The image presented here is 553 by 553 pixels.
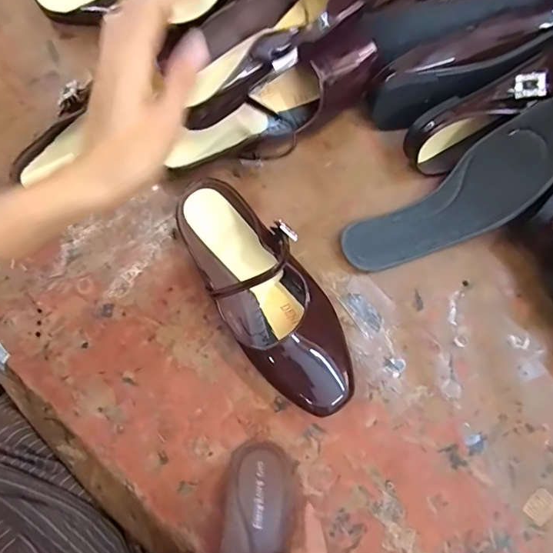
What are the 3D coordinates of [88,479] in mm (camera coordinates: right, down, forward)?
(-171, 186, 401)

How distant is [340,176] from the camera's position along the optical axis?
1.522 ft

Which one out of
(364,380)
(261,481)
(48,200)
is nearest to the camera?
(48,200)

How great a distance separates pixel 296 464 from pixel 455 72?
388 mm

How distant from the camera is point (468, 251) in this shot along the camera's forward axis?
43.0 centimetres

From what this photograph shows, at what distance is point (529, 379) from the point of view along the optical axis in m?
0.397

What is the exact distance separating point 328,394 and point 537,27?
0.379 m

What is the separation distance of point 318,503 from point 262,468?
0.060 m

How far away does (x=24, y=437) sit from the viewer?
0.446 meters

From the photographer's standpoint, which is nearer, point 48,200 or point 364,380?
point 48,200

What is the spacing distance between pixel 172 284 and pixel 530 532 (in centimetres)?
38.6

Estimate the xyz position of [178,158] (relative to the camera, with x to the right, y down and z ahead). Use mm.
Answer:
(-94, -113, 435)

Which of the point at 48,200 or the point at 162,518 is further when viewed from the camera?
the point at 162,518

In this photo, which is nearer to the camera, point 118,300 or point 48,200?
point 48,200

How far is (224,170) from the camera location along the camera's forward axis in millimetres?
454

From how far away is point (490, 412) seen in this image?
0.392m

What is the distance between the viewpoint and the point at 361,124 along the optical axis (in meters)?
0.468

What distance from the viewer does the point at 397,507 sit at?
374 millimetres

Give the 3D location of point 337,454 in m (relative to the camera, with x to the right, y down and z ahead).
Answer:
(0.054, 0.158, 0.386)

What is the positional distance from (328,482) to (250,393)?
0.103 m

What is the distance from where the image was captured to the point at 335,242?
430 millimetres

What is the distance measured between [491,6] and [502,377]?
1.126 feet

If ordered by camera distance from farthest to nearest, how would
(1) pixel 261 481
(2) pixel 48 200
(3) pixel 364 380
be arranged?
(3) pixel 364 380 → (1) pixel 261 481 → (2) pixel 48 200
